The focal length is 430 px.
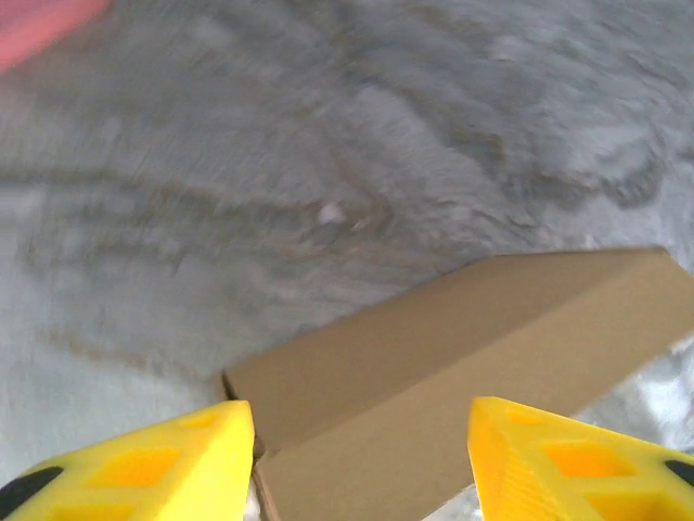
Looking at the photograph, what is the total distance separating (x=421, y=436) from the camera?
183mm

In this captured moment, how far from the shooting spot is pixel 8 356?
276 millimetres

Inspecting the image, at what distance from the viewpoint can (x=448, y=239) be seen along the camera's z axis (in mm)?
408

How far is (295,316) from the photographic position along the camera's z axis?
347mm

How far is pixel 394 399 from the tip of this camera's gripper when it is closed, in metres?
0.104

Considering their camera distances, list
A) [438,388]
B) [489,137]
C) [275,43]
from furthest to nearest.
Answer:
1. [489,137]
2. [275,43]
3. [438,388]

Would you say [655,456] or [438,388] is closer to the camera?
[655,456]

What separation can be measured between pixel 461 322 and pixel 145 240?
232 mm

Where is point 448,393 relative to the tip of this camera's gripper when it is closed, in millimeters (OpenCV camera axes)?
(43, 26, 104)

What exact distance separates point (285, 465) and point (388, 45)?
1.252 feet

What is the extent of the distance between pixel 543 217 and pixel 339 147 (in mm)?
235

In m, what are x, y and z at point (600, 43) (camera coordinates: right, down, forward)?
(0.306, -0.268, 0.519)

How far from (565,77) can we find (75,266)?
1.740ft

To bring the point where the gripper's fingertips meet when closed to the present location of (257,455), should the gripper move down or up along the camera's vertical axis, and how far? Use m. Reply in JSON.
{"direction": "down", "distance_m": 0.045}

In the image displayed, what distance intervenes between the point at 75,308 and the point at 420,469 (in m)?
0.256

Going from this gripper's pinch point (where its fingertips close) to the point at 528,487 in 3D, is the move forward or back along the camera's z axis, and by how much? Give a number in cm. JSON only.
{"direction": "back", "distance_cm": 3.1}

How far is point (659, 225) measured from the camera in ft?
1.703

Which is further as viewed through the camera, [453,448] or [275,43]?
[275,43]

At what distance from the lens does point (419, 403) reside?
0.193 meters

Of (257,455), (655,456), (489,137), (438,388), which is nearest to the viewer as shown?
(655,456)

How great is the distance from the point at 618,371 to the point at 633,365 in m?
0.010

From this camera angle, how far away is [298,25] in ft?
1.240

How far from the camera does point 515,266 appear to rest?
0.352 meters

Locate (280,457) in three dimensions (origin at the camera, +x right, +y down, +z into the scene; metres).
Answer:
(-0.029, 0.079, 0.171)

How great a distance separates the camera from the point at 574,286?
258 millimetres

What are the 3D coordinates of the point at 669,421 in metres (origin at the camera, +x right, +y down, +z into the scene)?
(0.367, 0.185, 0.486)
